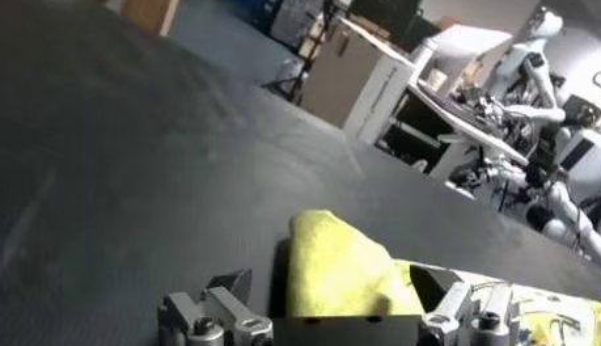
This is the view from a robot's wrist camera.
quick check: point (110,74) or point (220,252) closer to cam? Answer: Of point (110,74) and point (220,252), the one in front from the camera's view is point (220,252).
How far back from the lens is point (91,62)? I need it in millimeters. Answer: The photo places point (91,62) at a depth of 399 millimeters.
Which has the larger depth value, point (402,13) or point (494,243)? Answer: Depth comparison of point (402,13) and point (494,243): the farther is point (402,13).
I want to know how far point (494,17) is from the camera. I need it in millimeters. Answer: The photo places point (494,17) at a depth of 5309 millimeters.
How far does the camera sit from point (316,298)? I need it in millimeters. Answer: The distance between the camera and point (316,298) comes out to 249 millimeters.
I'd like to know the distance between point (316,298) and point (220,252). I need it in millimeters. Answer: The distance from point (316,298) to point (220,252) is 64 millimeters.
Kindly provide the distance between point (91,62) and point (494,17). I need it in millimeters. Answer: The direct distance between point (91,62) and point (494,17) works out to 5870 millimeters.
